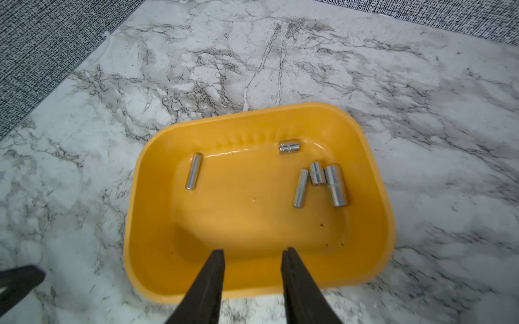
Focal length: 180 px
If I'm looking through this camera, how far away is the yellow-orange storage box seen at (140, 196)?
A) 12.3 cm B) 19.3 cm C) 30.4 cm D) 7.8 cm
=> B)
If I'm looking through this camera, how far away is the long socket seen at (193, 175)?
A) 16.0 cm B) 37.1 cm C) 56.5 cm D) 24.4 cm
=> D)
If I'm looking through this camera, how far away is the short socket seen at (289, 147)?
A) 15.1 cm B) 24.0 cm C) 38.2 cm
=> B)
